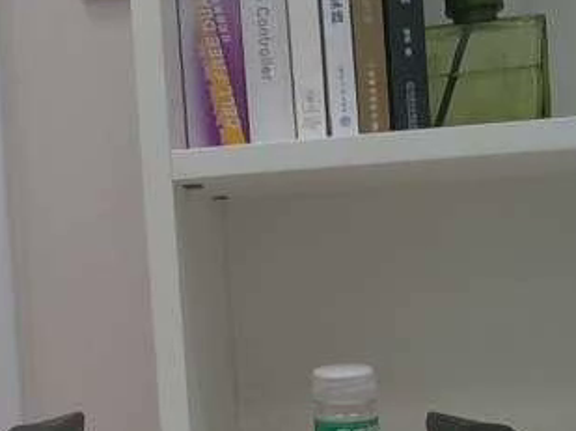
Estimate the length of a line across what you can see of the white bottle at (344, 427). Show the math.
True size ≈ 4.0 cm
Edges: (314, 427), (379, 427)
Size in pixels = 379 - 314 = 65 px
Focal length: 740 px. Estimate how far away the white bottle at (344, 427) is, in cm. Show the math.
Distance = focal length * true size / size in pixels = 740 * 4.0 / 65 = 45.5 cm
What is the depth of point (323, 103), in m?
0.479
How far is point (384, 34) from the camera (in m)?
0.473
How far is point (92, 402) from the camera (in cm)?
70.7
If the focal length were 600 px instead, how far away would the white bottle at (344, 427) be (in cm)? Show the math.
Distance = focal length * true size / size in pixels = 600 * 4.0 / 65 = 36.9 cm
